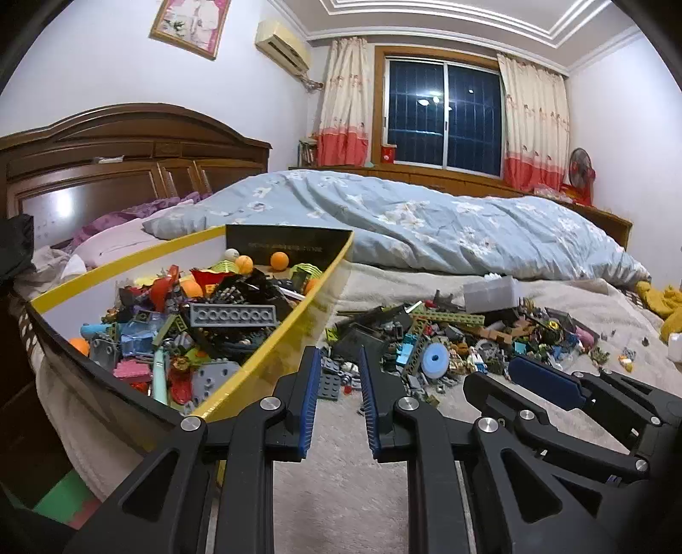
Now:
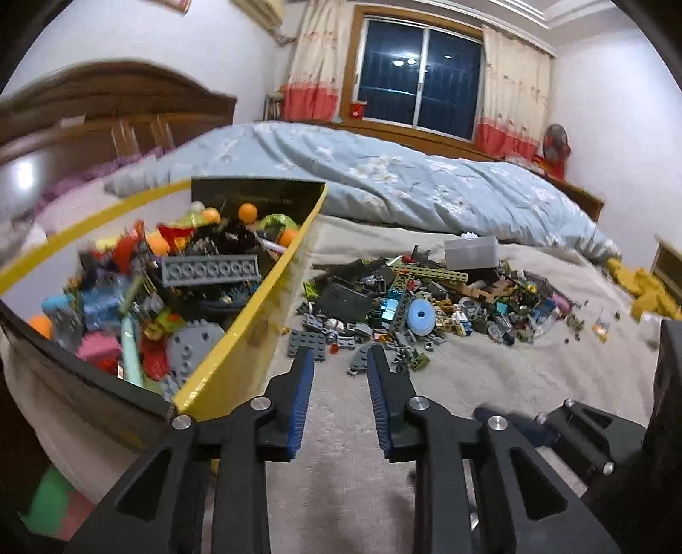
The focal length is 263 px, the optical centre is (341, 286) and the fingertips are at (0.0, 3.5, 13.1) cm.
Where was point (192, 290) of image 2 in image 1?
[216, 332]
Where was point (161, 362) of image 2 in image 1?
[186, 390]
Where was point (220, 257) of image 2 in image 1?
[242, 305]
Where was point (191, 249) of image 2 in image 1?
[219, 295]
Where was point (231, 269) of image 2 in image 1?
[251, 316]
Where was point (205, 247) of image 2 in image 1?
[231, 294]
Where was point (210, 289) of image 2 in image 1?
[232, 333]
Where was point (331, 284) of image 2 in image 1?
[351, 330]
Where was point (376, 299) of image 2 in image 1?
[393, 344]
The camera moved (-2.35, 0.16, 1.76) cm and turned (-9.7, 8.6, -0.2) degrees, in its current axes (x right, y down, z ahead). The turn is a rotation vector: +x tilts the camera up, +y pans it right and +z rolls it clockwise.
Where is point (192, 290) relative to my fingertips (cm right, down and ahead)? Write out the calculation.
Match in image 1: (216, 332)
Lens distortion: too large to triangulate
Depth ≈ 14.5 cm
Right of the camera ≈ -9.3 cm
Down from the camera ≈ 0.2 cm
From the fingertips = (right, down, depth) - fingertips = (-9.3, 0.2, 14.5) - (0.0, 3.5, 13.1) = (-9.3, -3.3, 1.4) cm
Between the fingers? no
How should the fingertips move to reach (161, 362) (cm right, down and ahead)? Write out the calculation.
Match in image 1: (186, 390)
Lens distortion: too large to triangulate
Depth ≈ 12.3 cm
Right of the camera ≈ -10.6 cm
Down from the camera ≈ 4.4 cm
From the fingertips = (right, down, depth) - fingertips = (-10.6, 4.4, 12.3) - (0.0, 3.5, 13.1) = (-10.6, 0.9, -0.8) cm
Between the fingers? no
